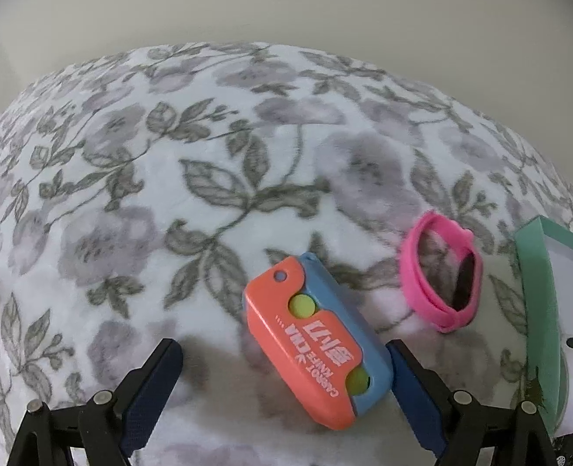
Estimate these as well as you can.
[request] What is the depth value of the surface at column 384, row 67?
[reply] ~0.26 meters
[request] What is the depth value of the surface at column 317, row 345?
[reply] ~0.09 meters
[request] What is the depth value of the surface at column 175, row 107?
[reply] ~0.20 meters
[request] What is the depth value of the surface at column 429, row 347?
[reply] ~0.11 meters
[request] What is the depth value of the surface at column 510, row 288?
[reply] ~0.13 meters
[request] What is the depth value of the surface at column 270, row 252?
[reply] ~0.14 meters
